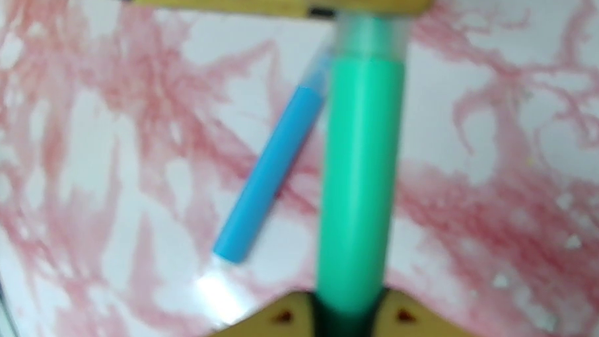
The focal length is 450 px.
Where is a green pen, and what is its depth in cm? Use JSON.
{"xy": [368, 66], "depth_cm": 7.6}
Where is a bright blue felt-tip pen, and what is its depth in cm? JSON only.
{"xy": [239, 232], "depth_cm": 19.6}
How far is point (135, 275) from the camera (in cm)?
21.4
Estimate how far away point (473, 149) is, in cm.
19.5
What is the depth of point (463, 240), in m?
0.182
